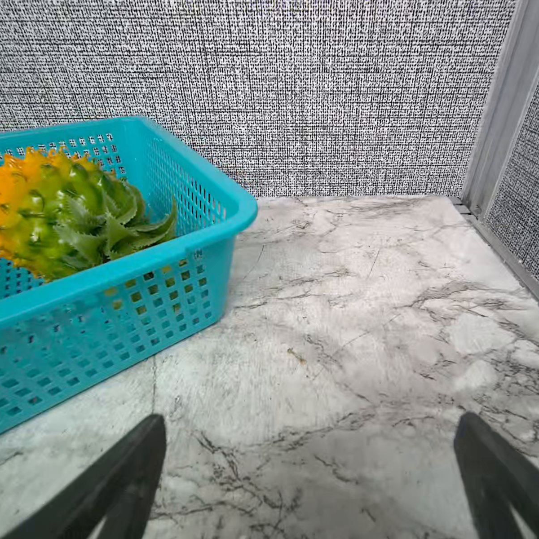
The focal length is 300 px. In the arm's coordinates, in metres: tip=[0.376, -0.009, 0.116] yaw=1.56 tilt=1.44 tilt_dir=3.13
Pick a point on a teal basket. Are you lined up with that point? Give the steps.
Teal basket: pixel (54, 355)
Where the gripper would land if lowered vertically: below the image
Offset right in the image: about -0.156 m
Offset up in the image: about 0.069 m
Image right, in the arm's axes = (cos(yaw), sin(yaw)) = (cos(1.56), sin(1.56)) = (0.011, 1.000)
Image up, in the arm's axes = (-sin(yaw), cos(yaw)) = (-1.000, 0.011)
Move = offset right * image right + offset up * image up = -0.156 * (0.011, 1.000) + 0.069 * (-1.000, 0.011) = (-0.071, -0.155) m
Goal = tip + move = (0.376, -0.009) + (-0.071, -0.155) = (0.305, -0.164) m
Distance to move = sqrt((-0.071)^2 + (-0.155)^2) = 0.170 m
Lined up (within 0.02 m)? 0.170 >= 0.02, so no
